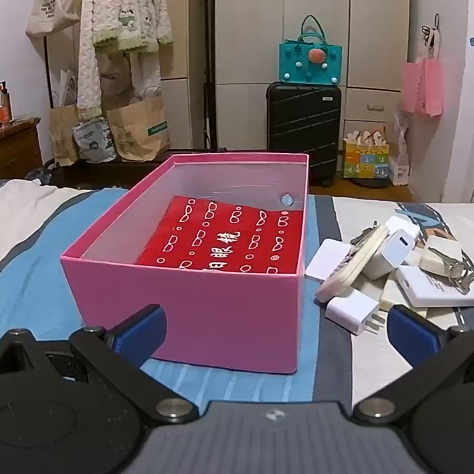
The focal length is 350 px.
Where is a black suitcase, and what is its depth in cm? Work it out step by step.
Location: (303, 115)
Opposite edges: (267, 131), (339, 136)
Size in pixels = √((339 − 267)² + (136 − 131)²) = 72 px
Actual size ≈ 34.8 cm
Depth = focal length × actual size ÷ size in pixels = 350 × 34.8 ÷ 72 = 169.2 cm
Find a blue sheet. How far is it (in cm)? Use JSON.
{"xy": [31, 295], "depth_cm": 35.6}
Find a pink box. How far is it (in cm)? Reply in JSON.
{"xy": [226, 320], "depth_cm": 24.2}
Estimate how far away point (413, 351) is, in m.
0.11
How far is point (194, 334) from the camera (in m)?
0.25
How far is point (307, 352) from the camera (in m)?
0.30
